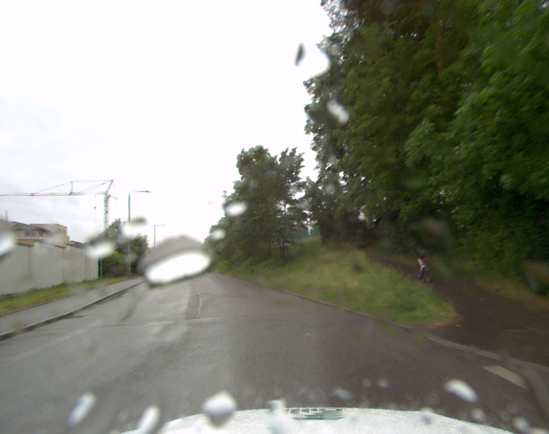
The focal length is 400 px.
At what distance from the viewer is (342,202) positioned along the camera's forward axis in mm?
28132

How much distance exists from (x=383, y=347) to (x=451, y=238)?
11063 mm

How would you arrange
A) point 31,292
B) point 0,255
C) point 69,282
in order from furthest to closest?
point 69,282 → point 31,292 → point 0,255

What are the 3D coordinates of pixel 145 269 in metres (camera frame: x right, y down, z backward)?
(-18.23, 7.55, -59.11)

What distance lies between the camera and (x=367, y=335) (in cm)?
706

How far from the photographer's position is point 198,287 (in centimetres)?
2228

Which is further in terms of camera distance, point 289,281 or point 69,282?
point 69,282

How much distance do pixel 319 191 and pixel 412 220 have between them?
12632 mm

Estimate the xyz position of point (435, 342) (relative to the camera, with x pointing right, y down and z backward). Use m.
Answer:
(2.67, 2.03, -6.29)

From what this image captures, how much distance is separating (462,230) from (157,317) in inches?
454

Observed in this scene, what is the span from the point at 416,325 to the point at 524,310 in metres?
2.60

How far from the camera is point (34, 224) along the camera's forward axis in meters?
69.5

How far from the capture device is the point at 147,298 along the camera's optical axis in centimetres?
1685

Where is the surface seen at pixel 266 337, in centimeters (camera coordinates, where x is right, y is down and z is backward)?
(-13, 221, -731)

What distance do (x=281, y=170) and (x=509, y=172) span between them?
23.6m

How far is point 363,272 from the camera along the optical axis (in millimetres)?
13504

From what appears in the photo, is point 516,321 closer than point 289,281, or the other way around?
point 516,321

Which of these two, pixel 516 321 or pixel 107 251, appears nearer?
pixel 516 321

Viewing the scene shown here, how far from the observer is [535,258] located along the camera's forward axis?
10473mm

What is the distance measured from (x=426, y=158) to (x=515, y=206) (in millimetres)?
6861

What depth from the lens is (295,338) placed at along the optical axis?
281 inches

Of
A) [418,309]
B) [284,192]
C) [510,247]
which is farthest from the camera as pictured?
[284,192]

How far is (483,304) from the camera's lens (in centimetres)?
902
